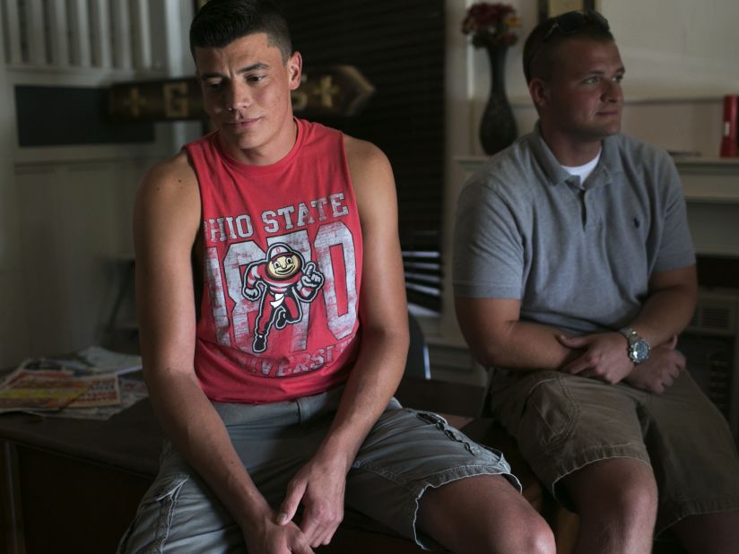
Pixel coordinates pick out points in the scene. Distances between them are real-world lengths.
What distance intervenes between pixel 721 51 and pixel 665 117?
0.25 m

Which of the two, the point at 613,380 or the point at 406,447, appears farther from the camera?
the point at 613,380

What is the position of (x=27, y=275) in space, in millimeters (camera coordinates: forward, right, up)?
(3522, -1337, 5)

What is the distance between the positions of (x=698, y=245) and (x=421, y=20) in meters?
1.28

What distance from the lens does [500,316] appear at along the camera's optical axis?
75.7 inches

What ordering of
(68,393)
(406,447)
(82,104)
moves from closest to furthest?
1. (406,447)
2. (68,393)
3. (82,104)

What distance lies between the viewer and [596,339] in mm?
1915

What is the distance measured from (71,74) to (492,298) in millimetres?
2392

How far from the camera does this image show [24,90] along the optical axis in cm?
342

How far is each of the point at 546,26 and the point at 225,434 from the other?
1.23 m

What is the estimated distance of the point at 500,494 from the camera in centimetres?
144

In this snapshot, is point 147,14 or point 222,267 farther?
point 147,14

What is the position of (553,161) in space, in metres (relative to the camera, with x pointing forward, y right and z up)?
(2.00, 0.41, 0.26)

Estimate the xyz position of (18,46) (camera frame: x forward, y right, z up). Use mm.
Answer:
(3364, -1310, 862)

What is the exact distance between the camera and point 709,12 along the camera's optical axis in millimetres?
2756

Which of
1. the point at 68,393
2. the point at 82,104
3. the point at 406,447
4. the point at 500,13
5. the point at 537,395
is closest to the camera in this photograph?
the point at 406,447

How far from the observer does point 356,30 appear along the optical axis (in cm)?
354

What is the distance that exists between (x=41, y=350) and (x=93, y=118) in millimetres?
972

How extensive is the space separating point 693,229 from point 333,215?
1625 millimetres

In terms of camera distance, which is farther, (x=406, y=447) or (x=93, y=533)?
(x=93, y=533)

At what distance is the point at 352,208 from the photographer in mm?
1686

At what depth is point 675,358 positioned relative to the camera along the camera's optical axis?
198cm

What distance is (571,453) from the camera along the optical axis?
1.68 meters
